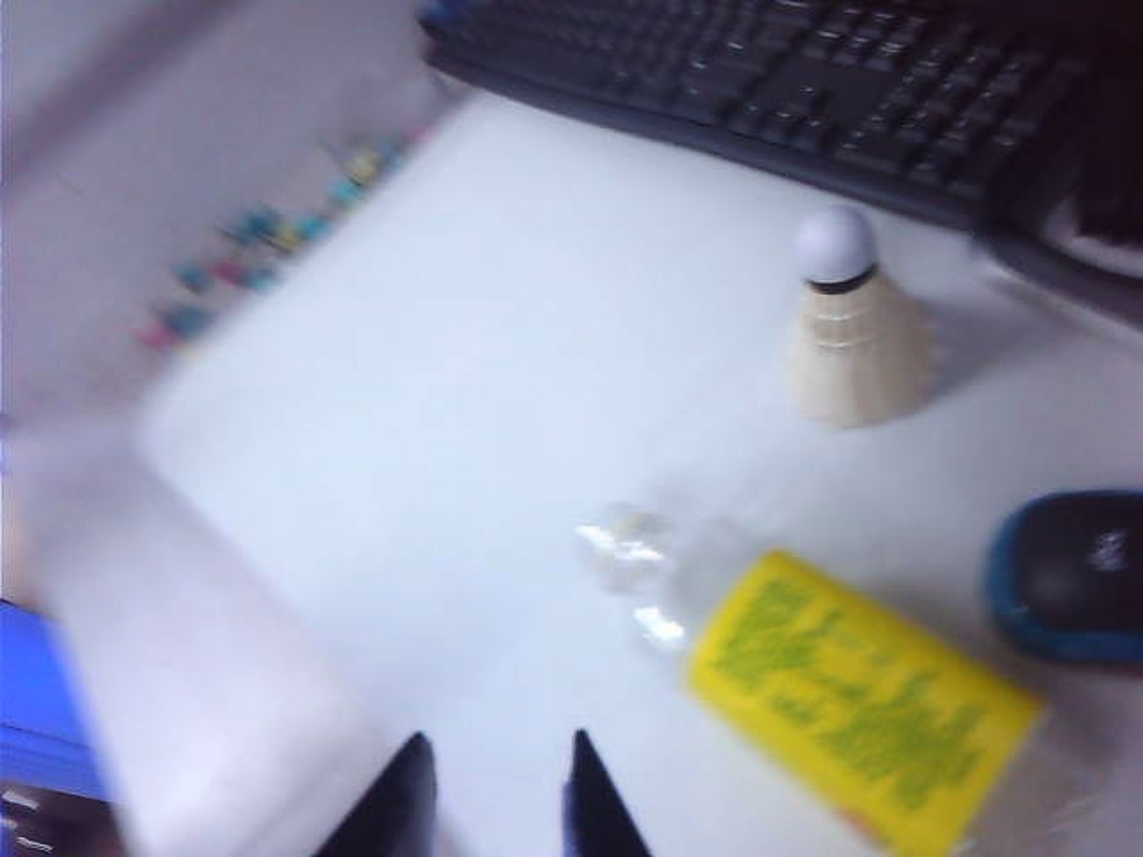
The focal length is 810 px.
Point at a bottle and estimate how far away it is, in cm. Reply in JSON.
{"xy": [942, 759], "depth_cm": 20.5}
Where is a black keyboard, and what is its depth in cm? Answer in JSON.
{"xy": [915, 108], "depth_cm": 36.8}
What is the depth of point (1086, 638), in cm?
23.4
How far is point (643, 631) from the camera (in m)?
0.316
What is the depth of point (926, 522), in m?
0.297
